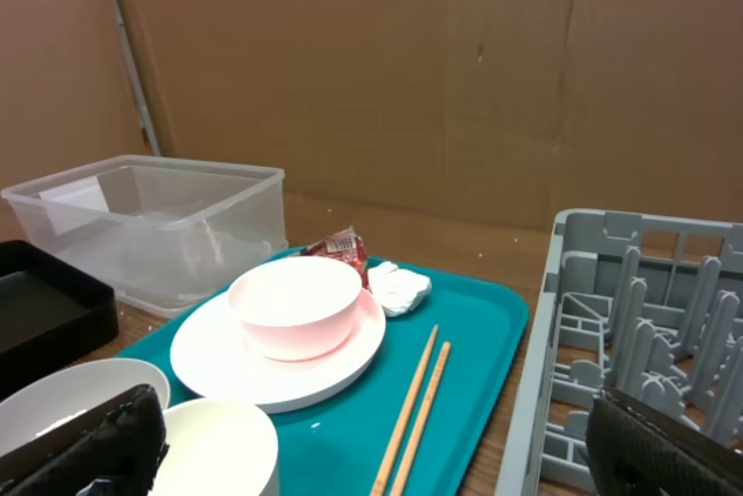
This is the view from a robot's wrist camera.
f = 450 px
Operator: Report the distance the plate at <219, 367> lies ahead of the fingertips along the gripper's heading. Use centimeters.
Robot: 22.8 centimeters ahead.
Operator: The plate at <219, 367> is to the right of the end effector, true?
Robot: no
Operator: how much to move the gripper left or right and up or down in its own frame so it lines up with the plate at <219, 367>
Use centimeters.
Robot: Shift 13.2 centimeters to the left and 17.8 centimeters down.
